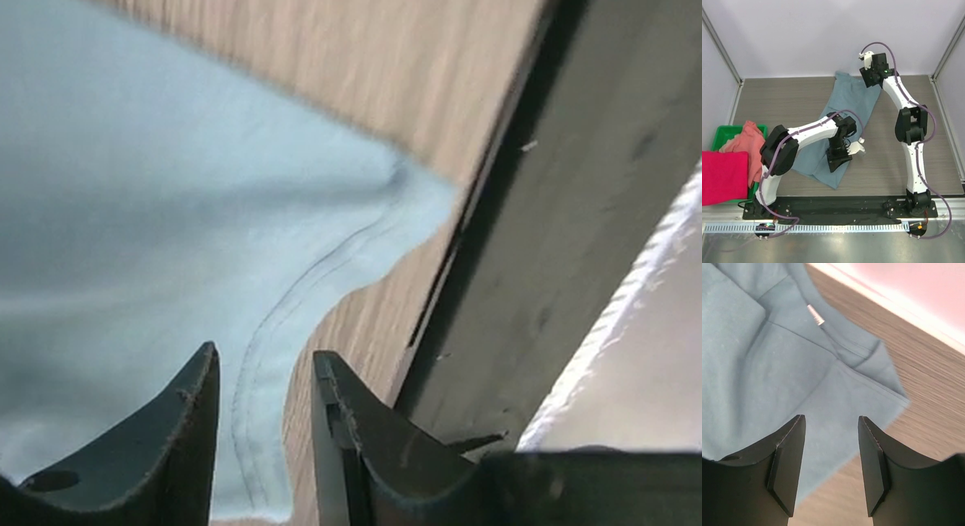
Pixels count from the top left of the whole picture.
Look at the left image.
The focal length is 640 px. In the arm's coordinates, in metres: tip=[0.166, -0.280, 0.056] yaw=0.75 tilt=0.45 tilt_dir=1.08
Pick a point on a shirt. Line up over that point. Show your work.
Shirt: at (5, 210)
Spot straight below the gripper: (207, 252)
Gap right in the picture ≈ -0.047 m
Gap up in the picture ≈ 0.026 m
Picture right, in the arm's axes = (cos(yaw), sin(yaw)) = (cos(0.75), sin(0.75)) = (0.732, 0.682)
Picture up, in the arm's axes = (-sin(yaw), cos(yaw)) = (-0.682, 0.732)
Move = gap right × picture right + gap up × picture up = -0.047 × (0.732, 0.682) + 0.026 × (-0.682, 0.732) = (-0.052, -0.013) m
Target = tip + move = (0.166, -0.280) + (-0.052, -0.013) = (0.114, -0.293) m
Distance to move = √((-0.052)² + (-0.013)²) = 0.054 m
Lined up before moving (within 0.02 m)? 0.054 ≥ 0.02, so no
